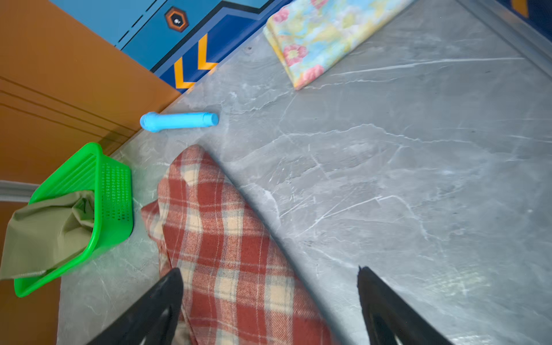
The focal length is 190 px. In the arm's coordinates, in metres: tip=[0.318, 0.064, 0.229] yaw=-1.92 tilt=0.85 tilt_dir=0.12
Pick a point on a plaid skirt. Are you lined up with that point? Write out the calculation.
Plaid skirt: pixel (223, 239)
Going straight down, the gripper lands at: (334, 241)
Gap right in the picture ~ -0.183 m
Gap up in the picture ~ -0.001 m
Picture right, in the arm's axes = (cos(yaw), sin(yaw)) = (cos(-1.92), sin(-1.92)) = (-0.342, -0.940)
Picture up, in the arm's axes = (-sin(yaw), cos(yaw)) = (0.940, -0.342)
Move = gap right * picture right + gap up * picture up = -0.183 * (-0.342, -0.940) + (-0.001) * (0.940, -0.342) = (0.062, 0.172) m
Target = tip + move = (0.318, 0.064) + (0.062, 0.172) = (0.380, 0.236) m
Distance to move = sqrt(0.062**2 + 0.172**2) = 0.183 m
Lined up (within 0.02 m)? 0.183 >= 0.02, so no
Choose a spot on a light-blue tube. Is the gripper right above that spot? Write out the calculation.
Light-blue tube: pixel (178, 121)
Going straight down, the gripper lands at: (334, 241)
Gap right in the picture ~ -0.323 m
Gap up in the picture ~ 0.240 m
Picture right, in the arm's axes = (cos(yaw), sin(yaw)) = (cos(-1.92), sin(-1.92)) = (-0.342, -0.940)
Picture up, in the arm's axes = (-sin(yaw), cos(yaw)) = (0.940, -0.342)
Move = gap right * picture right + gap up * picture up = -0.323 * (-0.342, -0.940) + 0.240 * (0.940, -0.342) = (0.336, 0.222) m
Target = tip + move = (0.318, 0.064) + (0.336, 0.222) = (0.654, 0.286) m
Distance to move = sqrt(0.336**2 + 0.222**2) = 0.403 m
Lined up (within 0.02 m)? 0.403 >= 0.02, so no
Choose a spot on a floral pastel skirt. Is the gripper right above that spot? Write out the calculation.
Floral pastel skirt: pixel (328, 32)
Going straight down, the gripper lands at: (334, 241)
Gap right in the picture ~ 0.023 m (measured in the arm's xy plane; from this camera angle, the point appears left of the landing spot)
Gap up in the picture ~ 0.314 m
Picture right, in the arm's axes = (cos(yaw), sin(yaw)) = (cos(-1.92), sin(-1.92)) = (-0.342, -0.940)
Picture up, in the arm's axes = (-sin(yaw), cos(yaw)) = (0.940, -0.342)
Move = gap right * picture right + gap up * picture up = 0.023 * (-0.342, -0.940) + 0.314 * (0.940, -0.342) = (0.287, -0.129) m
Target = tip + move = (0.318, 0.064) + (0.287, -0.129) = (0.605, -0.065) m
Distance to move = sqrt(0.287**2 + (-0.129)**2) = 0.315 m
Lined up (within 0.02 m)? 0.315 >= 0.02, so no
